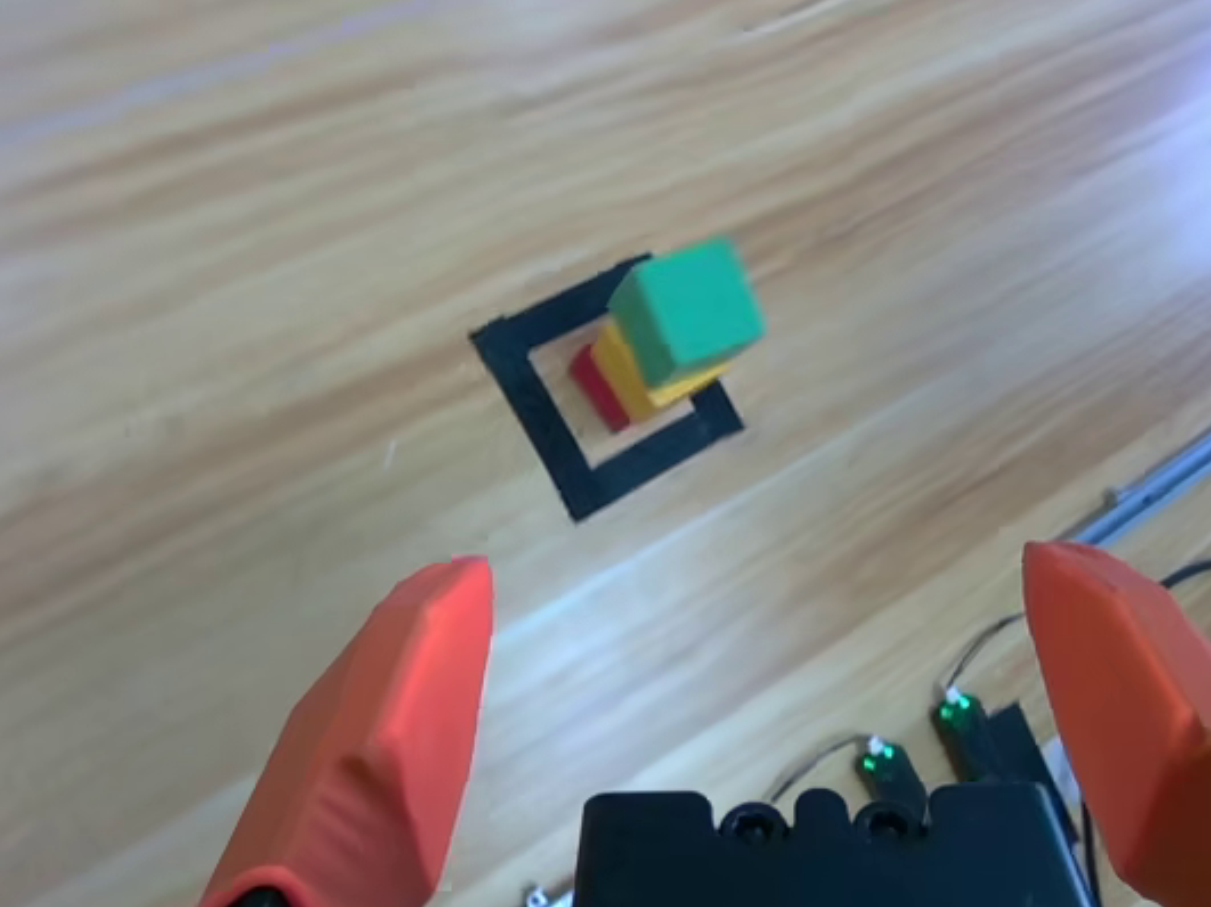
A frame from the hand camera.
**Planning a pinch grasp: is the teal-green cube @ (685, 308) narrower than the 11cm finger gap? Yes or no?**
yes

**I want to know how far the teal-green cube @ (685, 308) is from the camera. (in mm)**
328mm

